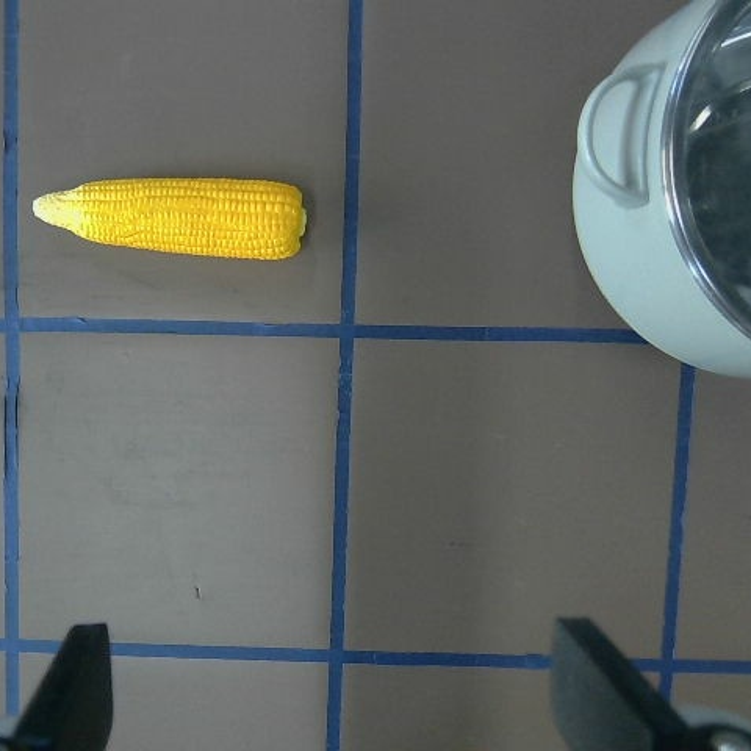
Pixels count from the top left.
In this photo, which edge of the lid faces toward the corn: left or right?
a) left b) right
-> a
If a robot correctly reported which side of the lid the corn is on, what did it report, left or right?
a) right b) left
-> b
